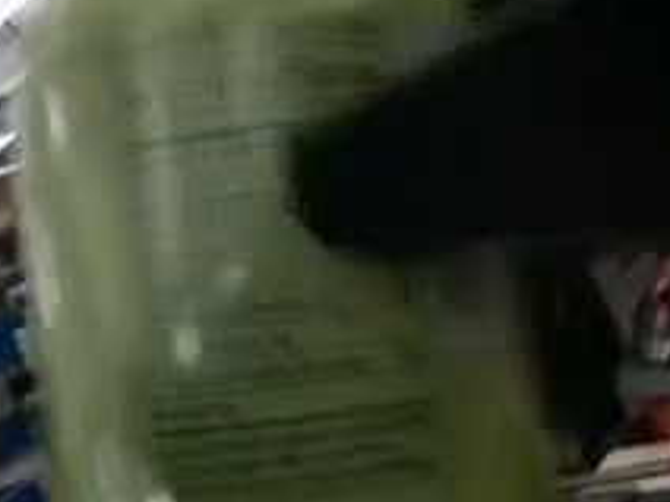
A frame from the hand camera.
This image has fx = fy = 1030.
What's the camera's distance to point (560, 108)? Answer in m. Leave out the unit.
0.115
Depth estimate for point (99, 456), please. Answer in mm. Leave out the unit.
117
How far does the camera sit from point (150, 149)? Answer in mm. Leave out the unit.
113
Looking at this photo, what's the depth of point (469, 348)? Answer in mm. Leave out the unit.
115
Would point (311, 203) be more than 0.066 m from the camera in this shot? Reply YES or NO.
YES
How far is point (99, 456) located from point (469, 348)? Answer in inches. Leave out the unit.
1.7
